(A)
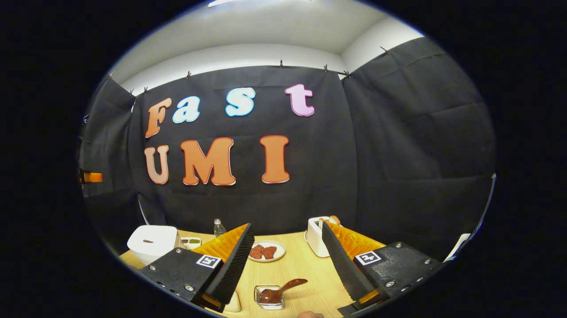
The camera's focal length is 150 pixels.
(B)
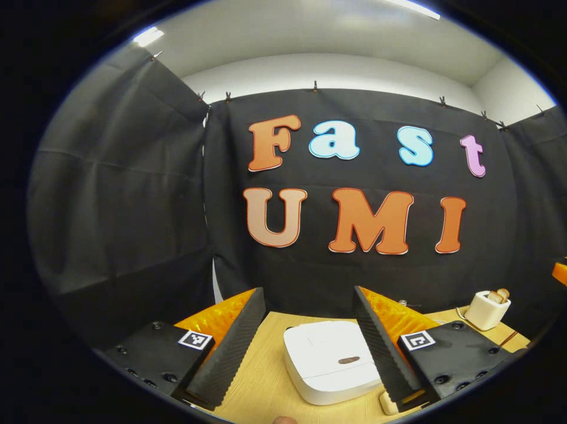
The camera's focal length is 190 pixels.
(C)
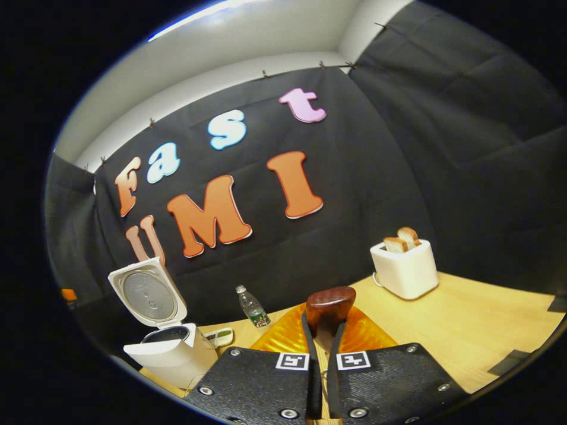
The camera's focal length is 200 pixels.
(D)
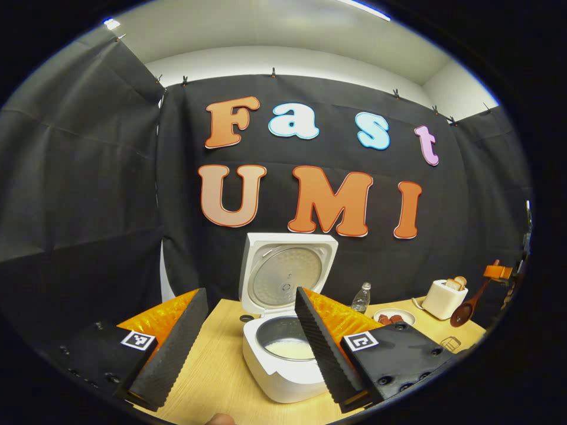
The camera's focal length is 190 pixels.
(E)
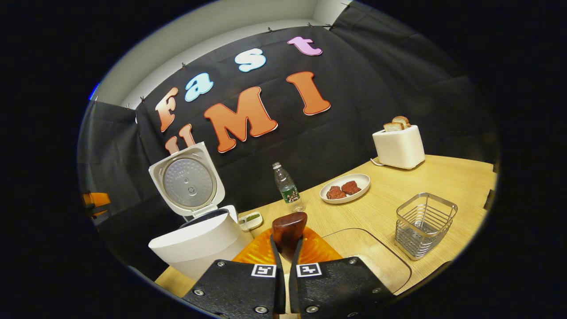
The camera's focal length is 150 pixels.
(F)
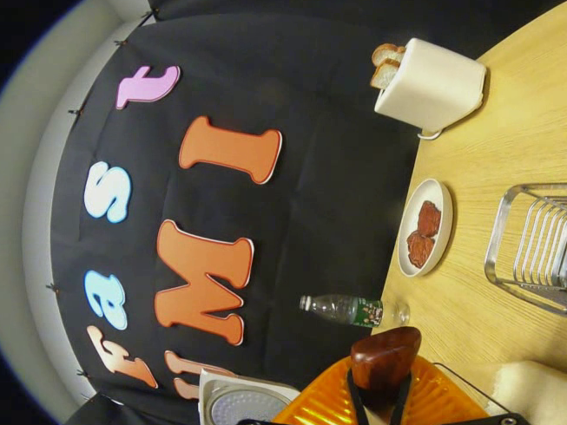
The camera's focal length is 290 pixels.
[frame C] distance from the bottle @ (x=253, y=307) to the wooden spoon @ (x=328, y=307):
0.495 meters
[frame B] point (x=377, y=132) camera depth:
0.707 meters
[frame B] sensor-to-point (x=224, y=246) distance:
0.951 meters
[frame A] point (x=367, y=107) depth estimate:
0.754 meters
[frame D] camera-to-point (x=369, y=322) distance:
0.084 meters
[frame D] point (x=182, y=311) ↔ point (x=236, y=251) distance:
0.720 meters
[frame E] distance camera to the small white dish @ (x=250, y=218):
0.573 meters
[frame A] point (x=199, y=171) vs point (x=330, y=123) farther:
point (x=330, y=123)
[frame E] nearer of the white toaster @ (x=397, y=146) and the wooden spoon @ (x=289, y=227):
the wooden spoon
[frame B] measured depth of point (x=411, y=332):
0.061 meters
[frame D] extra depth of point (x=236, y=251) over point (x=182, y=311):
0.696 meters
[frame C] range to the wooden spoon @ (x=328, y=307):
0.090 meters
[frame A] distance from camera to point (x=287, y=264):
0.440 meters
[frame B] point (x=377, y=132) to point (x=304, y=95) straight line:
0.452 meters
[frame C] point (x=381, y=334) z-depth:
0.072 meters
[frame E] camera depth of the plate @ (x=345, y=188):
0.485 meters
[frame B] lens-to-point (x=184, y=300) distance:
0.662 meters
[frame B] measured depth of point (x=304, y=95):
0.819 meters
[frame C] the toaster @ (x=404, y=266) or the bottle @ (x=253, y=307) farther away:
the bottle
